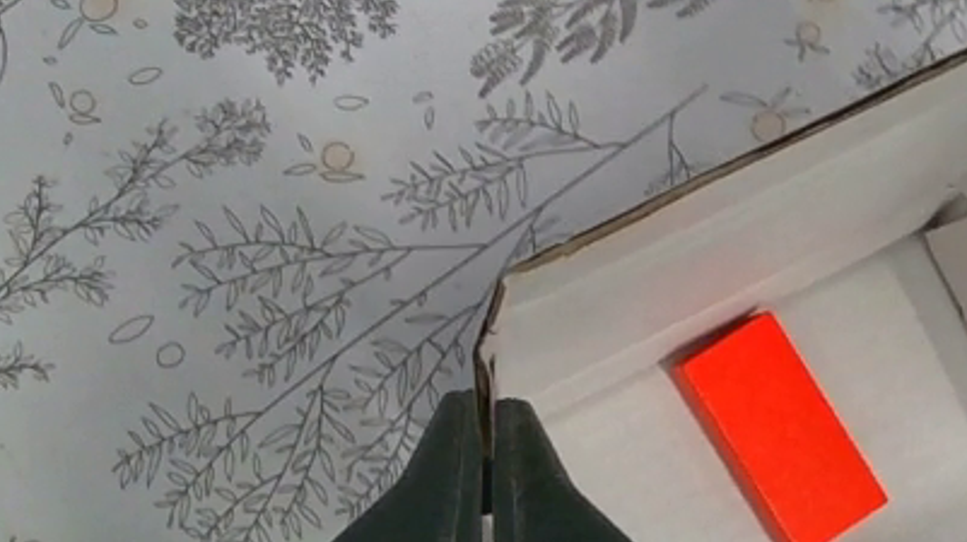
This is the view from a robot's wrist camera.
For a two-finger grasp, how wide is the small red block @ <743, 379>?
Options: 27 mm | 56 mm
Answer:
27 mm
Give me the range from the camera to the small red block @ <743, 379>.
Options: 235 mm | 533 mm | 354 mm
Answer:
235 mm
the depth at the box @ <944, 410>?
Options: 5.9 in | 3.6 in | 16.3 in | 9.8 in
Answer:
9.8 in
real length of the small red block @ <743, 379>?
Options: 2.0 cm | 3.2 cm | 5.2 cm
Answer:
5.2 cm
